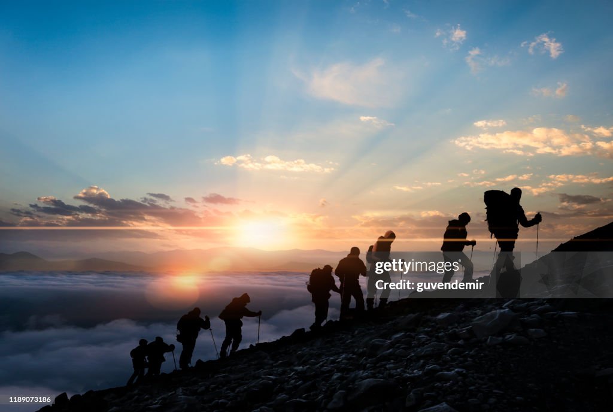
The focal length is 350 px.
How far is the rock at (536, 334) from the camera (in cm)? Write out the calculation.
Opposite edges: (527, 333), (546, 333)
Real span ≈ 36.9 cm
Apparent span = 546 - 527 = 19 px
Depth = focal length · real span / apparent span = 350 · 36.9 / 19 = 679.7 cm
